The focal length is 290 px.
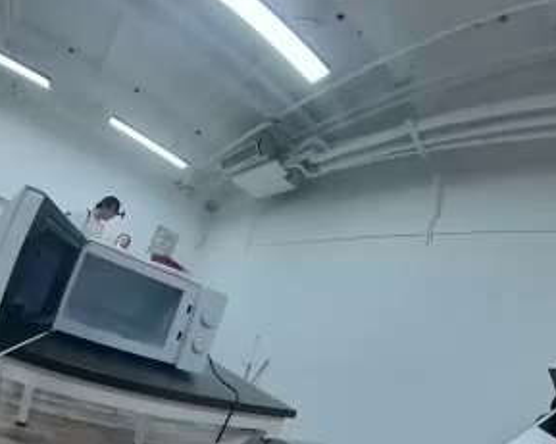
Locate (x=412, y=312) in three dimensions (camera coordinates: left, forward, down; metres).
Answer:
(-1.030, 2.012, 0.649)

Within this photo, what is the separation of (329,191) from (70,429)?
333.6cm

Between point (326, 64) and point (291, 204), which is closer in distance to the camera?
point (326, 64)

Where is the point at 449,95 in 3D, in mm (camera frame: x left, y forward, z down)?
(-1607, 2581, -1277)

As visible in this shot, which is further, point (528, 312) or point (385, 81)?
point (385, 81)

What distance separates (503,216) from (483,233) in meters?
0.20

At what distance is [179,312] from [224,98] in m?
3.31

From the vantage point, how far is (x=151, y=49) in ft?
10.18

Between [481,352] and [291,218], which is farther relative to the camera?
[291,218]

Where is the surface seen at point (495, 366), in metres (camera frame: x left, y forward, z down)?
(-1.380, 1.417, 0.825)

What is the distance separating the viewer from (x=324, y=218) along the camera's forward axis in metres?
3.31

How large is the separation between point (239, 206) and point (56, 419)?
397.0 centimetres

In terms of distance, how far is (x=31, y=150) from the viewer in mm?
3618

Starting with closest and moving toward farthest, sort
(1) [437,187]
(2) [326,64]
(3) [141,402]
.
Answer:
(3) [141,402], (2) [326,64], (1) [437,187]

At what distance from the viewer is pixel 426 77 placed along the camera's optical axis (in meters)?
2.55

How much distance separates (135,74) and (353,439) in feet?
15.03

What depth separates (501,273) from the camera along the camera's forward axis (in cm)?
172.3

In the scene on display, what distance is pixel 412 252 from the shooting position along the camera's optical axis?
230.6cm

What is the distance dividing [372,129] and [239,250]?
2348 mm

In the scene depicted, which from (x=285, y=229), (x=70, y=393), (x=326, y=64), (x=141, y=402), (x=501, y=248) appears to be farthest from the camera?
(x=285, y=229)

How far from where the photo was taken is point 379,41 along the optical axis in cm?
240.8

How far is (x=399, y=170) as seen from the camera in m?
2.94

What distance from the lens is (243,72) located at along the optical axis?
10.105 ft
